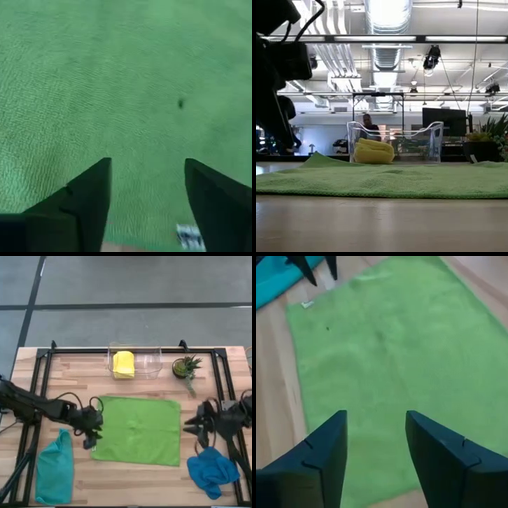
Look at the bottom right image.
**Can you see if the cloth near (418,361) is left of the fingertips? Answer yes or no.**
no

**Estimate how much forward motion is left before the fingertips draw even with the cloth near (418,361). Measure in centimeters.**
about 21.2 cm

